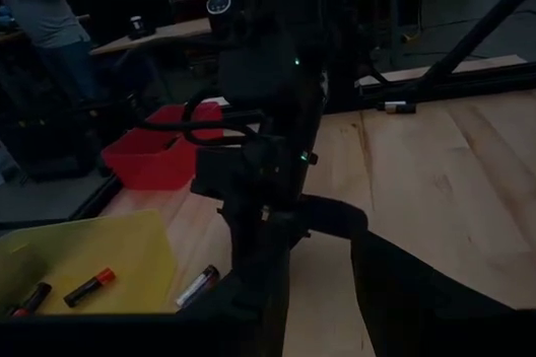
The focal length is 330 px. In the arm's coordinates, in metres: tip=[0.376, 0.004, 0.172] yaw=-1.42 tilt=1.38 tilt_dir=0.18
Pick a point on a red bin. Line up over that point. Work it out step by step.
Red bin: pixel (148, 157)
Going straight down, the gripper lands: below the image
Error right in the image ~ -0.232 m
Error up in the image ~ 0.333 m
Image right, in the arm's axes = (cos(yaw), sin(yaw)) = (cos(-1.42), sin(-1.42)) = (0.150, -0.989)
Image up, in the arm's axes = (-sin(yaw), cos(yaw)) = (0.989, 0.150)
Move = error right * image right + error up * image up = -0.232 * (0.150, -0.989) + 0.333 * (0.989, 0.150) = (0.295, 0.279) m
New position = tip + move = (0.376, 0.004) + (0.295, 0.279) = (0.671, 0.283) m
Length of the move = sqrt(0.295**2 + 0.279**2) = 0.406 m
Lined up to begin with (within 0.02 m)? 0.406 >= 0.02, so no
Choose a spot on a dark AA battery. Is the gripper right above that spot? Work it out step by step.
Dark AA battery: pixel (105, 277)
Going straight down, the gripper lands: below the image
Error right in the image ~ -0.239 m
Error up in the image ~ 0.165 m
Image right, in the arm's axes = (cos(yaw), sin(yaw)) = (cos(-1.42), sin(-1.42)) = (0.150, -0.989)
Image up, in the arm's axes = (-sin(yaw), cos(yaw)) = (0.989, 0.150)
Move = error right * image right + error up * image up = -0.239 * (0.150, -0.989) + 0.165 * (0.989, 0.150) = (0.127, 0.261) m
New position = tip + move = (0.376, 0.004) + (0.127, 0.261) = (0.503, 0.265) m
Length of the move = sqrt(0.127**2 + 0.261**2) = 0.290 m
Lined up (within 0.02 m)? 0.290 >= 0.02, so no
